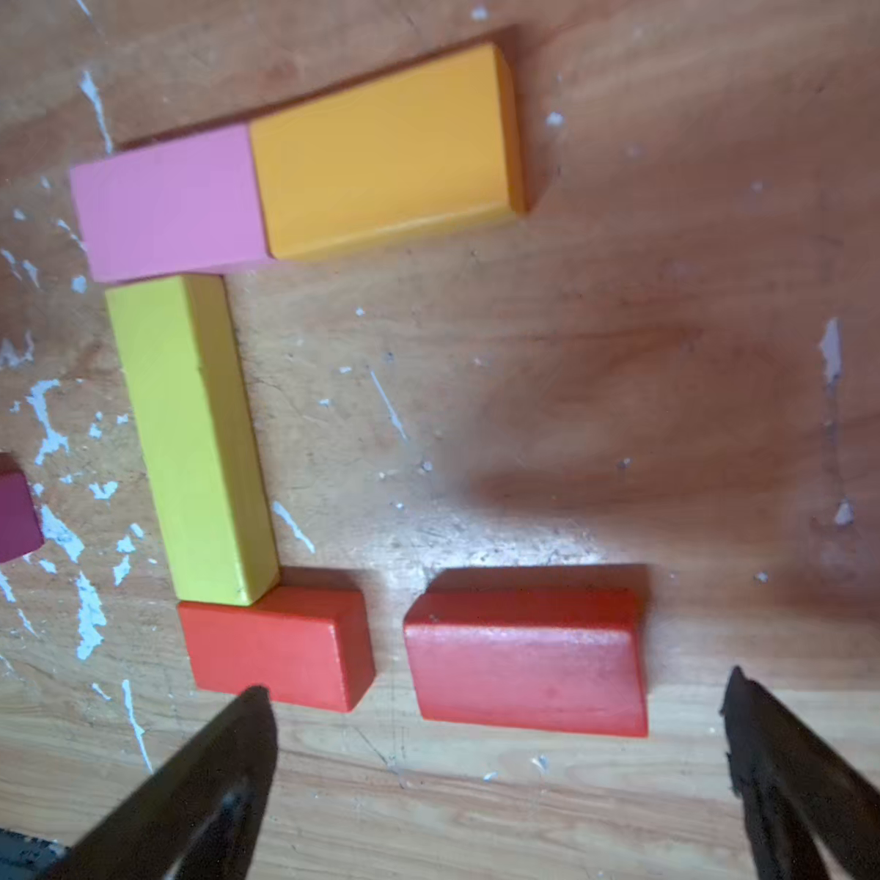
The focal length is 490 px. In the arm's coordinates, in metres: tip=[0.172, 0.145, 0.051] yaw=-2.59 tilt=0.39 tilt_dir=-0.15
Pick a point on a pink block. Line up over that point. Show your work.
Pink block: pixel (170, 199)
Where the gripper would land: (540, 627)
Gap right in the image ~ -0.099 m
Gap up in the image ~ 0.097 m
Image right, in the arm's axes = (cos(yaw), sin(yaw)) = (cos(-2.59), sin(-2.59)) = (-0.852, -0.524)
Image up, in the arm's axes = (-sin(yaw), cos(yaw)) = (0.524, -0.852)
Move = gap right * image right + gap up * image up = -0.099 * (-0.852, -0.524) + 0.097 * (0.524, -0.852) = (0.135, -0.031) m
Target = tip + move = (0.172, 0.145) + (0.135, -0.031) = (0.307, 0.114) m
Length of the move = sqrt(0.135**2 + (-0.031)**2) = 0.139 m
Lined up already (within 0.02 m)? 0.139 >= 0.02, so no
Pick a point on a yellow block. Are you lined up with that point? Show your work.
Yellow block: pixel (391, 160)
Where the gripper would land: (540, 627)
Gap right in the image ~ -0.035 m
Gap up in the image ~ 0.101 m
Image right, in the arm's axes = (cos(yaw), sin(yaw)) = (cos(-2.59), sin(-2.59)) = (-0.852, -0.524)
Image up, in the arm's axes = (-sin(yaw), cos(yaw)) = (0.524, -0.852)
Move = gap right * image right + gap up * image up = -0.035 * (-0.852, -0.524) + 0.101 * (0.524, -0.852) = (0.083, -0.068) m
Target = tip + move = (0.172, 0.145) + (0.083, -0.068) = (0.255, 0.077) m
Length of the move = sqrt(0.083**2 + (-0.068)**2) = 0.107 m
Lined up (within 0.02 m)? 0.107 >= 0.02, so no
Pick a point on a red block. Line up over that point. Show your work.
Red block: pixel (518, 658)
Where the gripper would land: (540, 627)
Gap right in the image ~ -0.007 m
Gap up in the image ~ -0.009 m
Image right, in the arm's axes = (cos(yaw), sin(yaw)) = (cos(-2.59), sin(-2.59)) = (-0.852, -0.524)
Image up, in the arm's axes = (-sin(yaw), cos(yaw)) = (0.524, -0.852)
Move = gap right * image right + gap up * image up = -0.007 * (-0.852, -0.524) + (-0.009) * (0.524, -0.852) = (0.001, 0.011) m
Target = tip + move = (0.172, 0.145) + (0.001, 0.011) = (0.173, 0.156) m
Length of the move = sqrt(0.001**2 + 0.011**2) = 0.011 m
Lined up already (within 0.02 m)? 0.011 < 0.02, so yes
